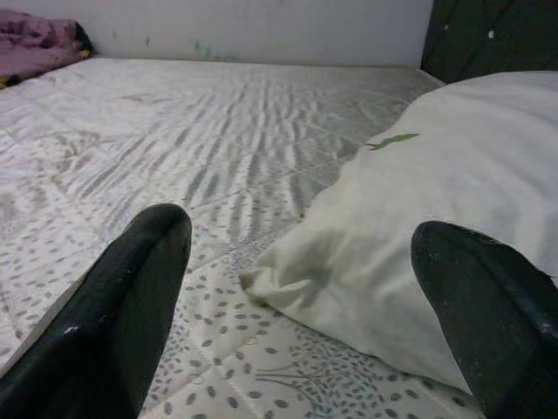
### What distance separates the spot at (280,202) from the camera (inches)? Digits only.
19.0

### Who is nearer to the camera, the spot at (439,21) or the spot at (484,112)?
spot at (484,112)

### How far away does the spot at (471,98) sit from the point where this was shot (inches)? Digits only.
14.1

### The spot at (305,140) and the spot at (531,199): which of them is farther from the lens?
spot at (305,140)

### what is distance of the spot at (268,235) to the camera
I need it in inches. Digits only.
16.4

### The spot at (305,140) to the spot at (471,98), how far (inches)? Digits only.
14.2

